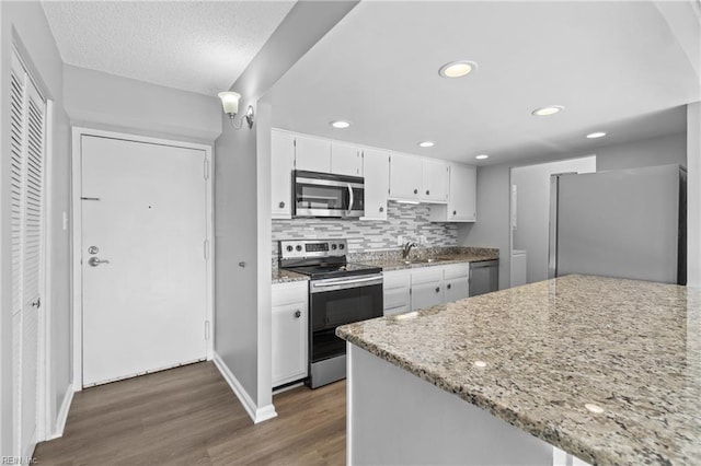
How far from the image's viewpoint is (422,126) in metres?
2.73

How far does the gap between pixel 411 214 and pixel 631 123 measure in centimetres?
227

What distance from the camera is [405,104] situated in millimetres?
2262

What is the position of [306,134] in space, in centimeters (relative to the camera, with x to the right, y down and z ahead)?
(-40, -90, 294)

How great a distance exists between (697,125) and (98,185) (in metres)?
4.34

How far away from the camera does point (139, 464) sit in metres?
1.71

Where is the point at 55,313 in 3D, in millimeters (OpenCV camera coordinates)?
(-1765, 481, 1933)

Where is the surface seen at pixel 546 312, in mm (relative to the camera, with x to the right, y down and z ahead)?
(769, 312, 1271)

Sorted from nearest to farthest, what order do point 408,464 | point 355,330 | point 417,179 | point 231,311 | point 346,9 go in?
point 408,464
point 355,330
point 346,9
point 231,311
point 417,179

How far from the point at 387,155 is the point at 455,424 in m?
3.07

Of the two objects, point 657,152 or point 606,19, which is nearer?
point 606,19

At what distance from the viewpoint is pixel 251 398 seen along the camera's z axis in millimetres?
2189

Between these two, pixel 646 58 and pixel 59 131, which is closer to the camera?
pixel 646 58

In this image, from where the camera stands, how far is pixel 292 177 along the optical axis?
2857 millimetres

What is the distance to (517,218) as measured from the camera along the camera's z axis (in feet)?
17.2

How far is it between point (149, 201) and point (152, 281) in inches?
27.0

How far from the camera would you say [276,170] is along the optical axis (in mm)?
2781

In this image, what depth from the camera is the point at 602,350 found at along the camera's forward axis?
88cm

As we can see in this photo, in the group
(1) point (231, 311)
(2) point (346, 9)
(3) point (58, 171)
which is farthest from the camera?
(1) point (231, 311)

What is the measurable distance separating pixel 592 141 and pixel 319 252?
2910 mm

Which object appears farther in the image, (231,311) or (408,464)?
(231,311)

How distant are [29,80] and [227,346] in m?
2.10

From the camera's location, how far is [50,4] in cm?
159
